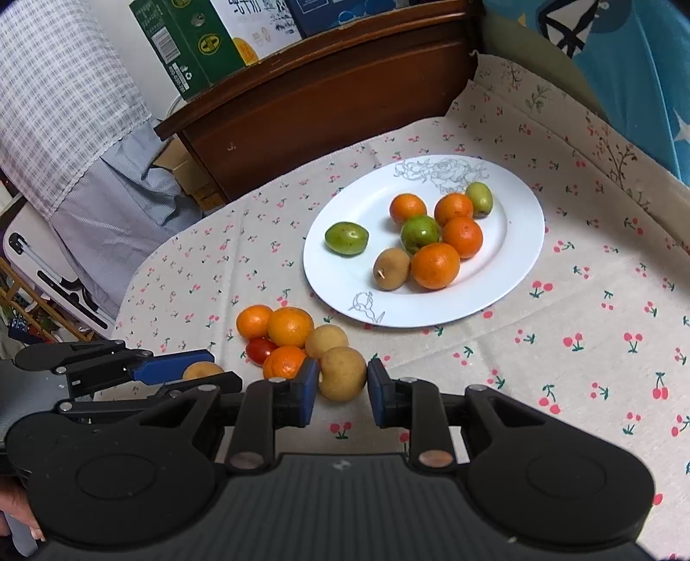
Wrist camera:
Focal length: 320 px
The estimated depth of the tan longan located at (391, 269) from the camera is 22 centimetres.
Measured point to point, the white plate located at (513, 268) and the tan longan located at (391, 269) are 8 centimetres apart.
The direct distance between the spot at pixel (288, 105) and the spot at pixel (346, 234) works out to 26 centimetres.
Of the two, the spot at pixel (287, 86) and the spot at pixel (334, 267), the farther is the spot at pixel (287, 86).
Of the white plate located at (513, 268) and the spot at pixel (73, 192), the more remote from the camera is the spot at pixel (73, 192).
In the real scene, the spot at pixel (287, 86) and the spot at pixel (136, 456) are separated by 44 centimetres, point to point.
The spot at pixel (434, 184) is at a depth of 29 centimetres.
